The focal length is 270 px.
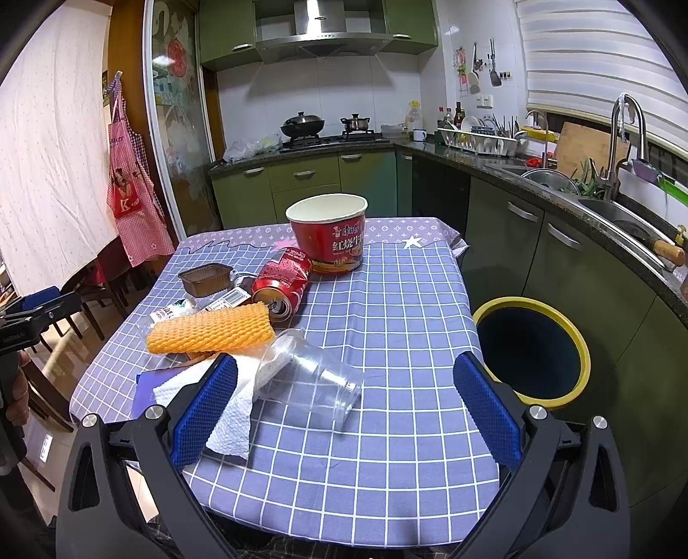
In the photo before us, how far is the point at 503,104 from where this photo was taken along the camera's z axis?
1.083 m

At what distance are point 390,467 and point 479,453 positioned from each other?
0.278ft

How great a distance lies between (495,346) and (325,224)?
370 mm

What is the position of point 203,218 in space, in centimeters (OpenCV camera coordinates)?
(-85.4, -40.2, 145.3)

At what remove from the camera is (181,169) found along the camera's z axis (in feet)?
3.796

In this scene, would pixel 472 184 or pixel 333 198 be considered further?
pixel 472 184

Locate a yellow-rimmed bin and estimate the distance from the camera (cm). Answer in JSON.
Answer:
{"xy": [533, 344], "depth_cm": 39.2}

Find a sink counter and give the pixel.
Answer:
(602, 207)

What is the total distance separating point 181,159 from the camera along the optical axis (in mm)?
1151

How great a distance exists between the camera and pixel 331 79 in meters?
1.692

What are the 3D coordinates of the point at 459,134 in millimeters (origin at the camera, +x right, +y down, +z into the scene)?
(667, -838, 1217)

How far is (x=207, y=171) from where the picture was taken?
1546mm

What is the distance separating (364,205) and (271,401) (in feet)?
1.032

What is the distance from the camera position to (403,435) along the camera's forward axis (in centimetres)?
21.3

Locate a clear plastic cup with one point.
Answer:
[308,381]

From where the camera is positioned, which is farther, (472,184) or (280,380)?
(472,184)

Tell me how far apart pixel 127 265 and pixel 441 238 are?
155.6cm

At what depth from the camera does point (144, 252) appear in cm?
108.0

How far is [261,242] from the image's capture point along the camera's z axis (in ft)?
1.855

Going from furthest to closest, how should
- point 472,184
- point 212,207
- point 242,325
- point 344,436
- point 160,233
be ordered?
point 212,207 → point 160,233 → point 472,184 → point 242,325 → point 344,436
